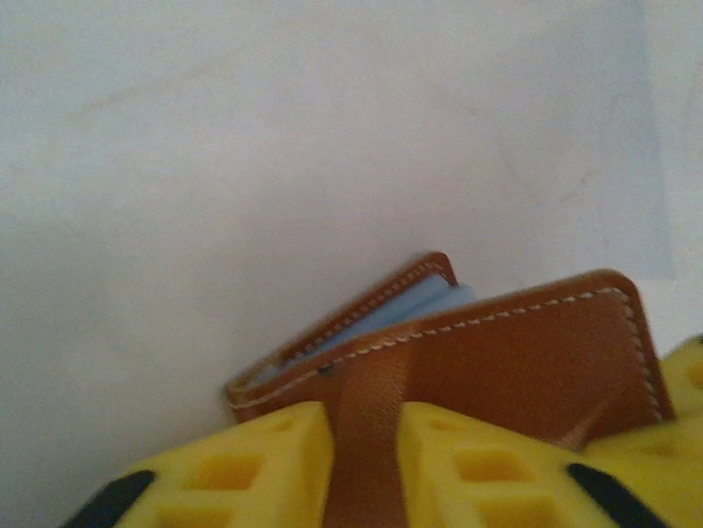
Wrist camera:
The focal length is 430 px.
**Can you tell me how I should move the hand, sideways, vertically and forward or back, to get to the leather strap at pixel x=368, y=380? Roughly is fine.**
0.00 m to the right, 0.01 m up and 0.00 m forward

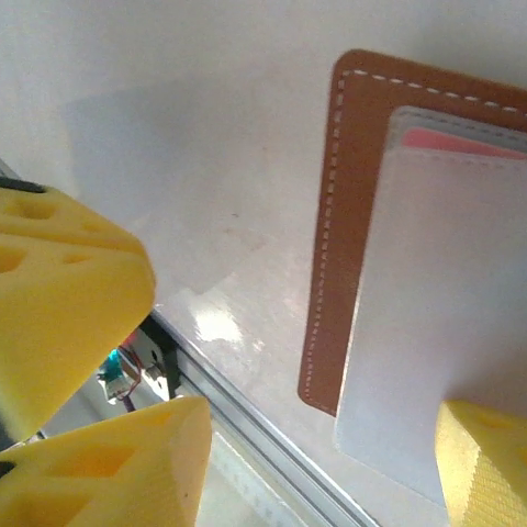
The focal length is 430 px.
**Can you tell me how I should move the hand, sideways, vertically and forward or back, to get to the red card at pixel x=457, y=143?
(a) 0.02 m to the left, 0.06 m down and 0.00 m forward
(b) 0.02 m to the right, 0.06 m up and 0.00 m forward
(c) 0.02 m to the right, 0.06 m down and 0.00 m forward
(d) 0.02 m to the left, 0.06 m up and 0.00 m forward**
b

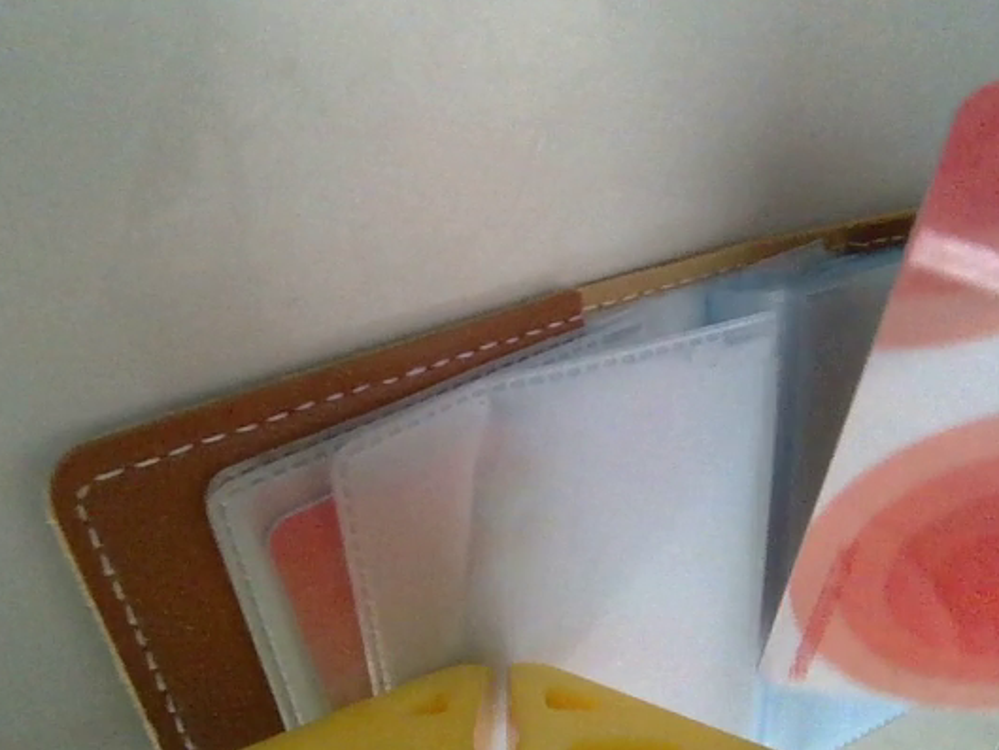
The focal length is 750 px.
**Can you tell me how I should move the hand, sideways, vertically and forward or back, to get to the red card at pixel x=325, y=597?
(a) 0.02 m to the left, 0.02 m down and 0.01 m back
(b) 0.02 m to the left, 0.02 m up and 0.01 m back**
b

